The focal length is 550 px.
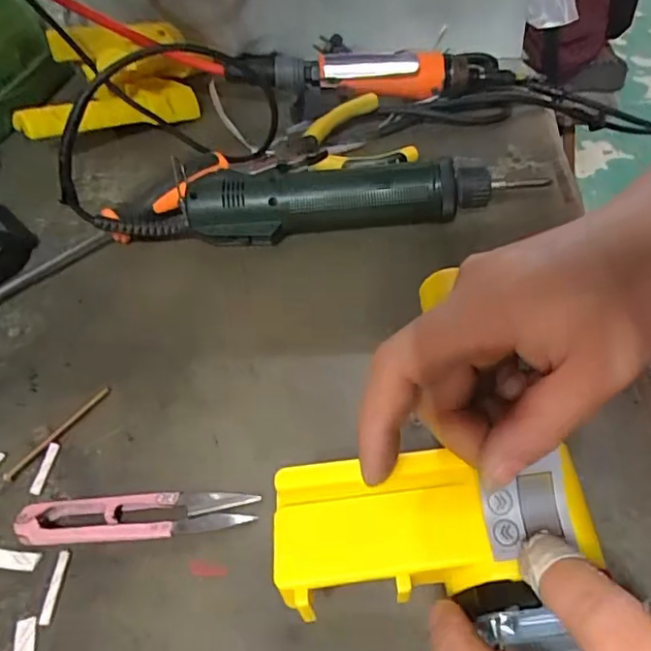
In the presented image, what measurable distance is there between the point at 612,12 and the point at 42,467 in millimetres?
1169

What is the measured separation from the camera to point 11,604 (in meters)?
0.244

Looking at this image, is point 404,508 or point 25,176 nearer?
point 404,508

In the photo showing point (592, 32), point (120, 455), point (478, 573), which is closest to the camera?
point (478, 573)

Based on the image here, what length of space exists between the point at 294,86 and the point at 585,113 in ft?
0.929

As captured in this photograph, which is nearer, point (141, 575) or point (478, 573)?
point (478, 573)

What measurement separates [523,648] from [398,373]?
10.3cm

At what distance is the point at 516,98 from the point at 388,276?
0.265 metres

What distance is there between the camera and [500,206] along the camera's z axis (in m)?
0.403

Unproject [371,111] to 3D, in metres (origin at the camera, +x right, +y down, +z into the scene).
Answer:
(0.042, -0.191, 0.496)

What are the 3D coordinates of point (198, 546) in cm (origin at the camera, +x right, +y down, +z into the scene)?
(-5.5, 9.7, 24.8)

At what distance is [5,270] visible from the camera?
416 millimetres

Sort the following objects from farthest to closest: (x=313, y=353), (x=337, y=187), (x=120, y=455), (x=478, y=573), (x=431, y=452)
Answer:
(x=337, y=187)
(x=313, y=353)
(x=120, y=455)
(x=431, y=452)
(x=478, y=573)

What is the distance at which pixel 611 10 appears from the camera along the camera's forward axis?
0.986 meters

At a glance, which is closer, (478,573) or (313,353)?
(478,573)

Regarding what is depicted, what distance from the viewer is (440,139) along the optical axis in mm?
475

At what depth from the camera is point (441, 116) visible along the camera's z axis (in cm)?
49.7

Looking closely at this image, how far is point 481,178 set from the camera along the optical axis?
37.8cm

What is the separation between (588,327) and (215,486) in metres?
0.186

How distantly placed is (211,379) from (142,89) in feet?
1.075

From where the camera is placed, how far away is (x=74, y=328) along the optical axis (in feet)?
1.195

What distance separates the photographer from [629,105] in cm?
192.2

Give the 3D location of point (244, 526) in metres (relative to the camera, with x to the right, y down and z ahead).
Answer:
(-0.035, 0.089, 0.251)
